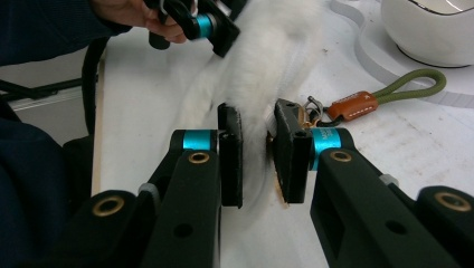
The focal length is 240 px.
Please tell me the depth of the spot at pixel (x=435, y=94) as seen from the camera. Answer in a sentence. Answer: The distance between the lens and the spot at pixel (x=435, y=94) is 216 millimetres.
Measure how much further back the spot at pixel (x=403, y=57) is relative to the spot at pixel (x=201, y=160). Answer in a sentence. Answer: With the spot at pixel (x=201, y=160) set to zero depth, the spot at pixel (x=403, y=57) sits at 173 millimetres.
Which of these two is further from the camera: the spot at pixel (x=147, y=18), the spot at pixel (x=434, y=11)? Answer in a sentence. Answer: Ranking the spot at pixel (x=147, y=18) and the spot at pixel (x=434, y=11) by depth, the farther comes out as the spot at pixel (x=147, y=18).
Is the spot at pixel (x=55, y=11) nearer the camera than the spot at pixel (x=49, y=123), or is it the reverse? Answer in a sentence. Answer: From the camera's viewpoint, the closer of the spot at pixel (x=55, y=11) and the spot at pixel (x=49, y=123) is the spot at pixel (x=55, y=11).
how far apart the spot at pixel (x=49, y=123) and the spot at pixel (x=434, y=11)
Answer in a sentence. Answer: The segment joining the spot at pixel (x=49, y=123) and the spot at pixel (x=434, y=11) has a length of 1322 millimetres.
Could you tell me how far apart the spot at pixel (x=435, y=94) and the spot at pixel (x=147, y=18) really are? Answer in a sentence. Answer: Measured in 3D, the distance from the spot at pixel (x=435, y=94) to the spot at pixel (x=147, y=18) is 272 millimetres.
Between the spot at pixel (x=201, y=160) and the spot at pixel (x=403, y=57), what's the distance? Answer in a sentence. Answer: The actual distance between the spot at pixel (x=201, y=160) and the spot at pixel (x=403, y=57) is close to 265 millimetres.
